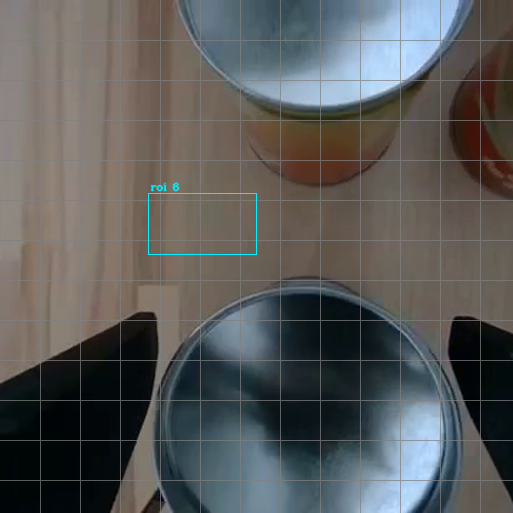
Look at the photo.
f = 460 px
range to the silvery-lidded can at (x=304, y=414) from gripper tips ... 1.7 cm
